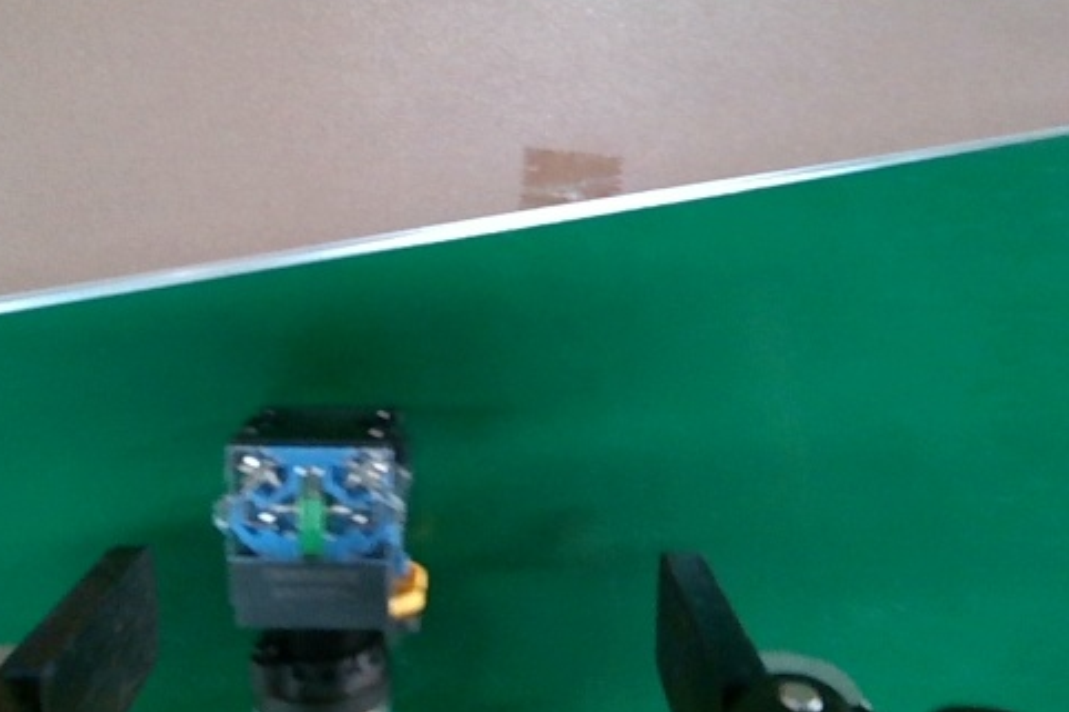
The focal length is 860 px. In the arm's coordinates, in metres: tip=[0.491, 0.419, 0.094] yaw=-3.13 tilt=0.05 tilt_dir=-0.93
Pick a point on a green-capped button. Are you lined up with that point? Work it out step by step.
Green-capped button: at (316, 560)
Spot straight below the gripper: (415, 571)
Error right in the image: about -0.018 m
Error up in the image: about 0.005 m
Image right, in the arm's axes = (cos(yaw), sin(yaw)) = (cos(-3.13), sin(-3.13)) = (-1.000, -0.012)
Image up, in the arm's axes = (-sin(yaw), cos(yaw)) = (0.012, -1.000)
Move = error right * image right + error up * image up = -0.018 * (-1.000, -0.012) + 0.005 * (0.012, -1.000) = (0.018, -0.005) m
New position = tip + move = (0.491, 0.419) + (0.018, -0.005) = (0.509, 0.414) m
Distance to move = sqrt(0.018^2 + (-0.005)^2) = 0.019 m
Lined up (within 0.02 m)? 0.019 < 0.02, so yes
